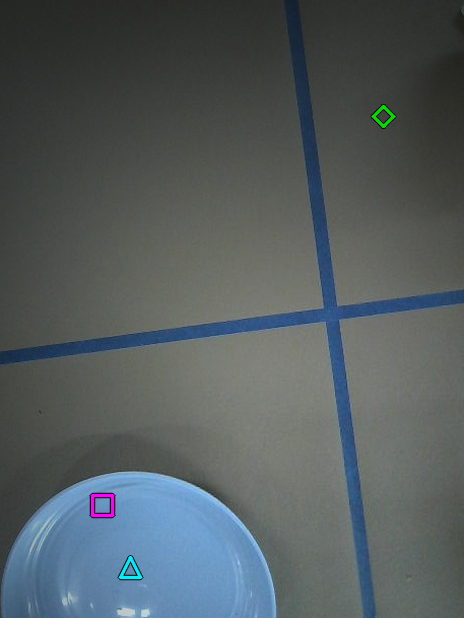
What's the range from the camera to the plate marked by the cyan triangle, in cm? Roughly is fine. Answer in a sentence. The plate marked by the cyan triangle is at a depth of 36 cm.
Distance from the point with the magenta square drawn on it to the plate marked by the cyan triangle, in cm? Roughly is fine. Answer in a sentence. The 3D distance between the plate marked by the cyan triangle and the point with the magenta square drawn on it comes to 5 cm.
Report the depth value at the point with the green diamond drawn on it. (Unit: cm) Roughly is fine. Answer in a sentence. The distance between the camera and the point with the green diamond drawn on it comes out to 34 cm.
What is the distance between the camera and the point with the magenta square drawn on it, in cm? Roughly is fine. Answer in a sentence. The camera is separated from the point with the magenta square drawn on it by 35 cm.
